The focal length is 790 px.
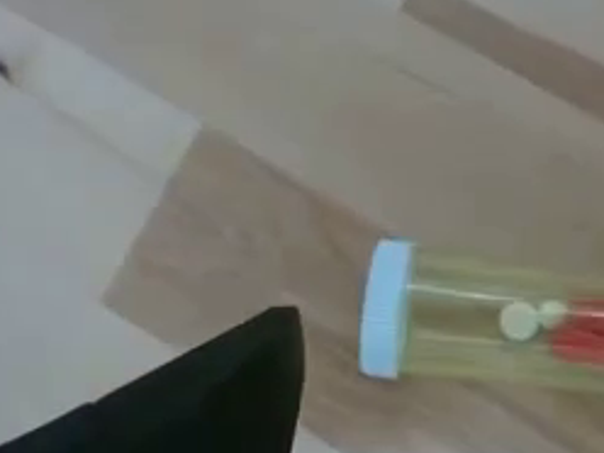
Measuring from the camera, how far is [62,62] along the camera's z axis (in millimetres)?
198

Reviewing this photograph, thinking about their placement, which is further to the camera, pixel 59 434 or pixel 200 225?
pixel 200 225

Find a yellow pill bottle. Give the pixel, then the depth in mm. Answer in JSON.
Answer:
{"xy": [527, 325], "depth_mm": 163}

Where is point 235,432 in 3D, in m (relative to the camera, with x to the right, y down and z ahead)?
(-0.007, 0.022, 0.087)

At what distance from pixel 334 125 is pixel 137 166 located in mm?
46

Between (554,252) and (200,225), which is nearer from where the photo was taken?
(554,252)

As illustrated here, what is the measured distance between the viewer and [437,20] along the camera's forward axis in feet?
0.567

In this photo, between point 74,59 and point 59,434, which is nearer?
point 59,434

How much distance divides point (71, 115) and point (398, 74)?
0.076 m

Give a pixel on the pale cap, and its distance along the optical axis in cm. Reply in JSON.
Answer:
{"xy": [388, 308], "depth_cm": 15.1}

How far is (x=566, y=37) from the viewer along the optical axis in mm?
164

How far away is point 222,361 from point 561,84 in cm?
10.8

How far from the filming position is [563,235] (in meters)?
0.162

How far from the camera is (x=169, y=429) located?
0.076 metres

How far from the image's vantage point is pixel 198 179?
0.187m

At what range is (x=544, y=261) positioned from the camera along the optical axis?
0.535ft

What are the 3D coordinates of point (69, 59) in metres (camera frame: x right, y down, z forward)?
(-0.052, -0.039, 0.198)

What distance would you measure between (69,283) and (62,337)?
1.2 centimetres

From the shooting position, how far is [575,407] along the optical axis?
6.29 inches
